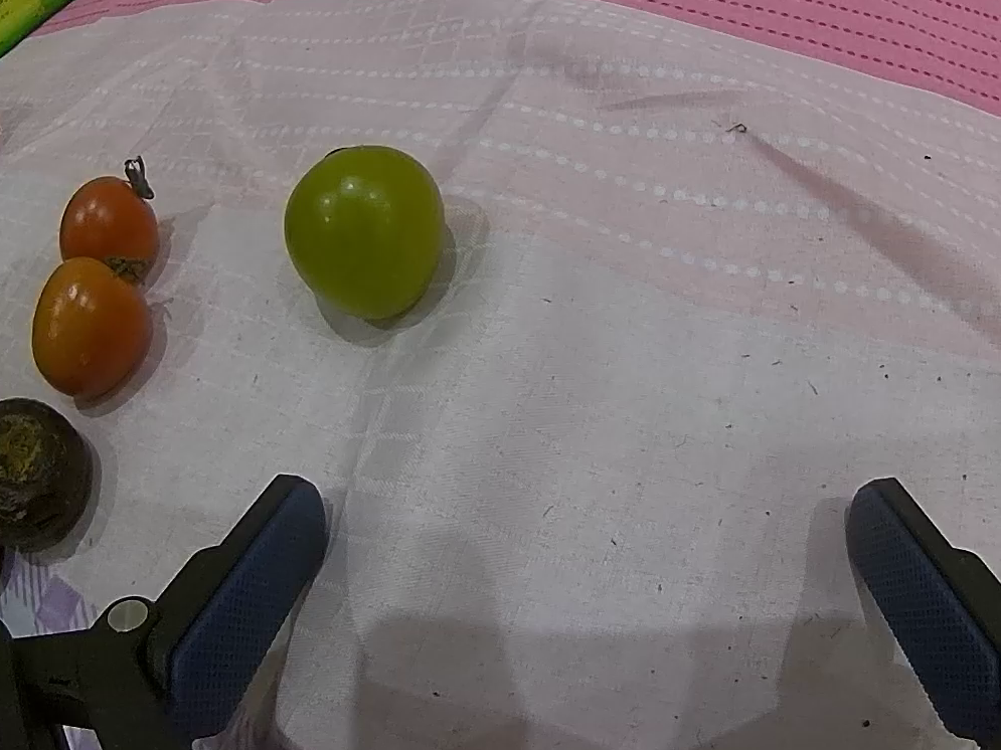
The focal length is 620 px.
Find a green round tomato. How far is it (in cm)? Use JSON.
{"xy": [367, 213], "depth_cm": 11.7}
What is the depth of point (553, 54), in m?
0.193
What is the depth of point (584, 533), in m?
0.108
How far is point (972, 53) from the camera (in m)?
0.220
